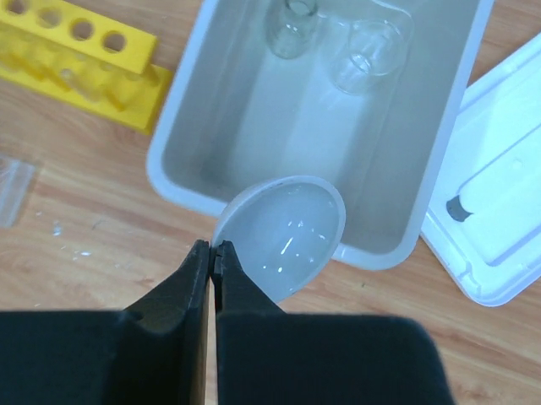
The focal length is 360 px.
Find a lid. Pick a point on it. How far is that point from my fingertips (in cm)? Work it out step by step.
Where the fingertips would meet: pixel (215, 248), depth ≈ 14.9 cm
Lid: pixel (508, 218), depth ≈ 42.1 cm
Forward = object depth − fingertip depth = 42.1 − 14.9 = 27.2 cm
Right of the fingertips ≈ 33.2 cm
Down from the fingertips ≈ 0.2 cm
Total distance = √(forward² + right² + down²) = √(27.2² + 33.2² + 0.2²) = 42.9 cm
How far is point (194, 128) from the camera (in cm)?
32.8
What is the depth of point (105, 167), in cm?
41.5
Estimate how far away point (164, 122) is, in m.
0.270
